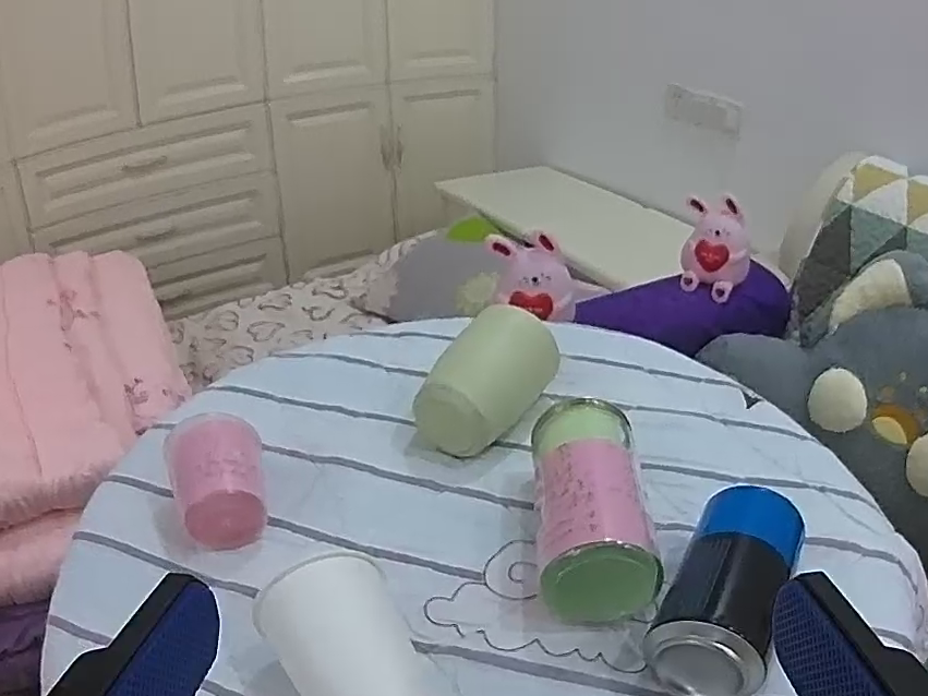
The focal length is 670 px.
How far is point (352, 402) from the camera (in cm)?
53.2
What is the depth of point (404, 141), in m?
2.100
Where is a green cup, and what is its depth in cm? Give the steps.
Position in the image: (487, 378)
Endpoints: (427, 449), (540, 319)
Span in the image = sqrt((540 - 427)^2 + (449 - 319)^2) = 172 px
Actual span: about 12.6 cm
Depth = focal length * actual span / span in the image = 670 * 12.6 / 172 = 49.1 cm
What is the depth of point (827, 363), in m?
0.891
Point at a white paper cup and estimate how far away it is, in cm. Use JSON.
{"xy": [349, 669], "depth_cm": 26.7}
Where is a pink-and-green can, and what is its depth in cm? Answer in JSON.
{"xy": [593, 525], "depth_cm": 33.3}
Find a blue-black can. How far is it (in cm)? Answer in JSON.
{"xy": [724, 595], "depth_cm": 29.4}
